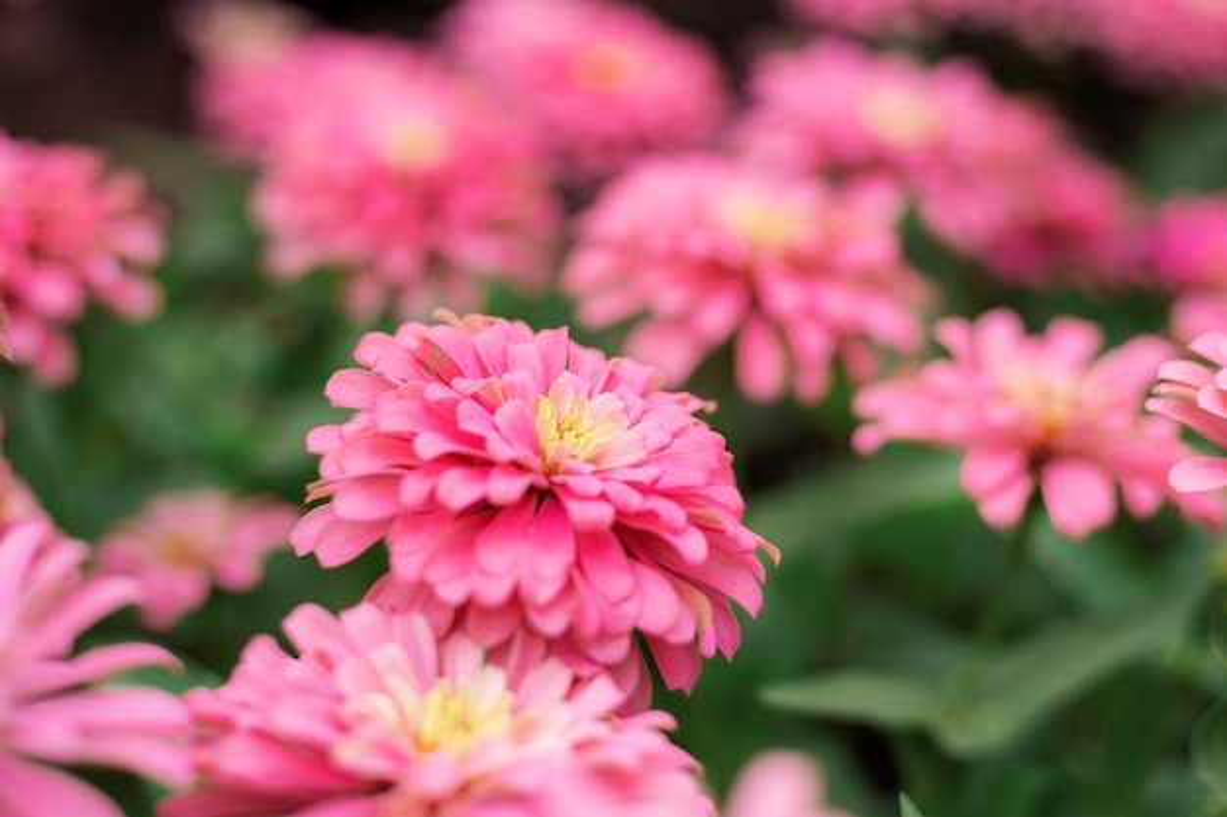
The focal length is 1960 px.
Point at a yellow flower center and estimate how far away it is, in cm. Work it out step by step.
Position in the image: (438, 714)
Edges: (338, 747), (514, 702)
Size in pixels = sqrt((514 - 338)**2 + (747 - 702)**2) = 182 px
Physical size ~ 2.0 cm
Distance = focal length * physical size / size in pixels = 1960 * 2.0 / 182 = 21.5 cm
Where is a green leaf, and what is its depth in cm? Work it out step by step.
Position in the image: (1053, 672)
Edges: (937, 737), (1196, 592)
Size in pixels = sqrt((1196 - 937)**2 + (737 - 592)**2) = 297 px
Physical size ~ 4.8 cm
Distance = focal length * physical size / size in pixels = 1960 * 4.8 / 297 = 31.7 cm
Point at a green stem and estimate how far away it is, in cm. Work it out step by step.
Position in the image: (990, 614)
Edges: (953, 706), (1033, 510)
Size in pixels = sqrt((1033 - 953)**2 + (706 - 510)**2) = 212 px
Physical size ~ 3.3 cm
Distance = focal length * physical size / size in pixels = 1960 * 3.3 / 212 = 30.5 cm
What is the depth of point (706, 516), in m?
0.23
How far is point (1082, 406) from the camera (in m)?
0.29
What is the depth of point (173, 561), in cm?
35.7
